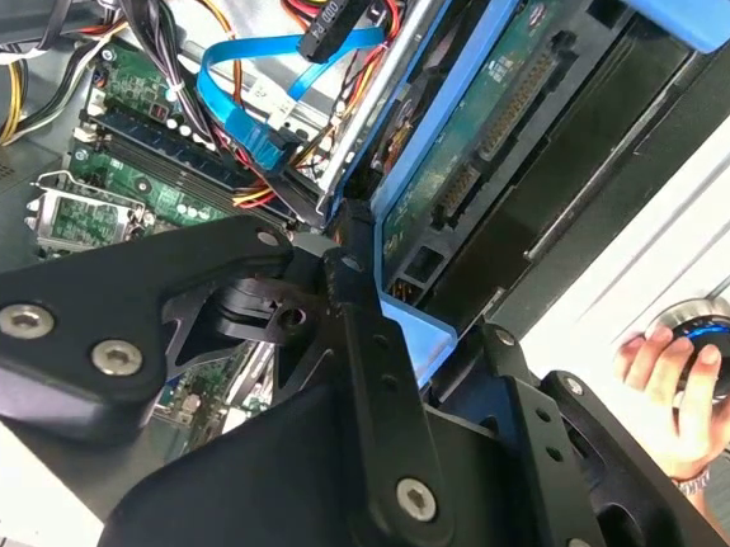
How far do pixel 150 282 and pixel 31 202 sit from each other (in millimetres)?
311

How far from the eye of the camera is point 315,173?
0.289 meters

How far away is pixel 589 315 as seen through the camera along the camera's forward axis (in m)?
0.417

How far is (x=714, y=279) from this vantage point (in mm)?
398

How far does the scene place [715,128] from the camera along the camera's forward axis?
6.54 inches

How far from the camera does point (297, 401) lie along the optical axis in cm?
7.7

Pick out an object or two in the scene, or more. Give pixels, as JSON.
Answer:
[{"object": "flat light-blue cable", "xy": [246, 47]}]

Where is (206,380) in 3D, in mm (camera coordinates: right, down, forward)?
(-140, 94, 441)

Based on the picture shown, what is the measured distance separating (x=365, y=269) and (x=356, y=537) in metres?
0.071

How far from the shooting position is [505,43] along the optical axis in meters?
0.125

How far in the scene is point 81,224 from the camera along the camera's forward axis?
36.6 centimetres

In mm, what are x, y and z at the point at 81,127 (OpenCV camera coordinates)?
(-178, -92, 315)

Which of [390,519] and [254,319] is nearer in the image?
[390,519]

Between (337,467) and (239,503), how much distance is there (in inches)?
0.59

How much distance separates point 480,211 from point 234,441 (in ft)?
0.289

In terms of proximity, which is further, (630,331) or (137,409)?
(630,331)

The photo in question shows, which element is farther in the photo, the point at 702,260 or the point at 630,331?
the point at 630,331

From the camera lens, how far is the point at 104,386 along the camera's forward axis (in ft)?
0.201
